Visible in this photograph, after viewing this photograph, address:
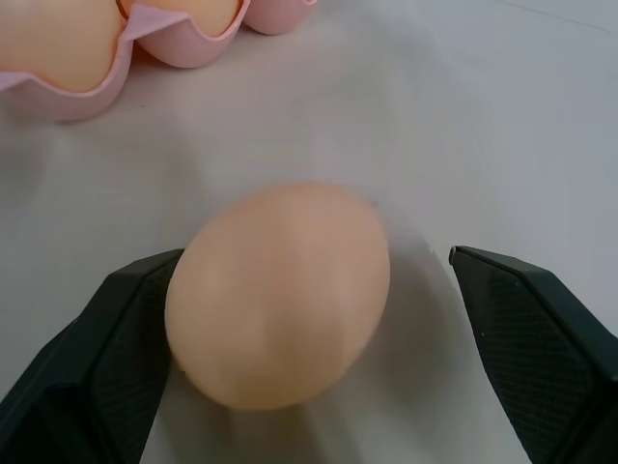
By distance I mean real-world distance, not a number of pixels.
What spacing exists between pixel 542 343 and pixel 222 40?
12.5 cm

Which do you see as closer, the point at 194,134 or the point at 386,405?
the point at 386,405

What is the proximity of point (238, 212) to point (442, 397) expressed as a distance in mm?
65

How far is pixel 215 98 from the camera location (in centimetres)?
14.1

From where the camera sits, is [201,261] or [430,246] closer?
[201,261]

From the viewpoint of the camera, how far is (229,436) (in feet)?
0.28

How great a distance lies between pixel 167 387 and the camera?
0.09 meters

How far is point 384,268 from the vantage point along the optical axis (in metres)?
0.08

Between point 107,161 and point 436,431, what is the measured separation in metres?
0.12

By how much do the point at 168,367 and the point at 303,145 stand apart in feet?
0.28

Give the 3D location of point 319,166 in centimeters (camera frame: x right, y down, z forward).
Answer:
(0.5, -2.2, 13.2)

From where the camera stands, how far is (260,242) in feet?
0.24

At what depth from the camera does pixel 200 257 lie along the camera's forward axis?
7.5 centimetres

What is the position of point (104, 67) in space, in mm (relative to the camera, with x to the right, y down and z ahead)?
(-55, -46, 105)

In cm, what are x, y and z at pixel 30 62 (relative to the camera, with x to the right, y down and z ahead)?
(-6.8, -4.2, 9.4)

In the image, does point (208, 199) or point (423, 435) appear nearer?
point (423, 435)

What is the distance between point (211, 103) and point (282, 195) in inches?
2.97

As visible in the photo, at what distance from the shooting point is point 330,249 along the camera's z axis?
0.07 meters

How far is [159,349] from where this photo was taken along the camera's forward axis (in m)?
0.08

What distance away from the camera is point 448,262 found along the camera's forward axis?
11.2 centimetres

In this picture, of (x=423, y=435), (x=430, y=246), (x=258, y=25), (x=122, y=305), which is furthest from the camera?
(x=258, y=25)

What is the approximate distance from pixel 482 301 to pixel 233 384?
0.186 ft

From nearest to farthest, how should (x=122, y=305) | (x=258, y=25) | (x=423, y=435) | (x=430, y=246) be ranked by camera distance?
(x=122, y=305) < (x=423, y=435) < (x=430, y=246) < (x=258, y=25)
